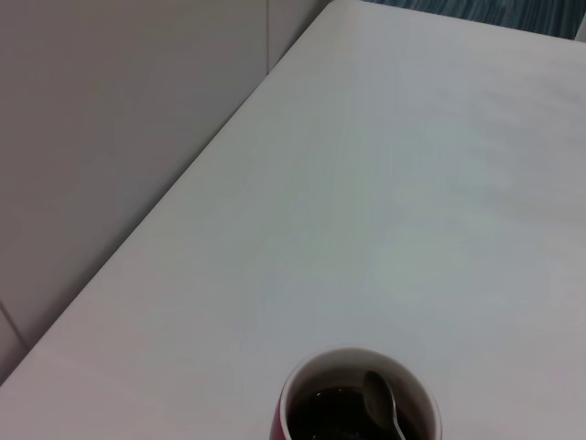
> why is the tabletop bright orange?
It isn't orange, the tabletop is white.
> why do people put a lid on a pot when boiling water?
It traps heat so the water boils faster.
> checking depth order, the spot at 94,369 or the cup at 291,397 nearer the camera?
Weighing the spot at 94,369 against the cup at 291,397 for camera distance, the nearer is the cup at 291,397.
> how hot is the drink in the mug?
Can't tell from a photo.
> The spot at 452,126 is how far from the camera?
The camera is separated from the spot at 452,126 by 57.5 cm.
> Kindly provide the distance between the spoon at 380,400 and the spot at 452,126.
The real-world distance between the spoon at 380,400 and the spot at 452,126 is approximately 35.2 cm.
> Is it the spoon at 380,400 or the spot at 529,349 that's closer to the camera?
Comparing how far the spoon at 380,400 and the spot at 529,349 are from the camera, the nearer is the spoon at 380,400.
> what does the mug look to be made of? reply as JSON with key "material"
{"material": "ceramic"}
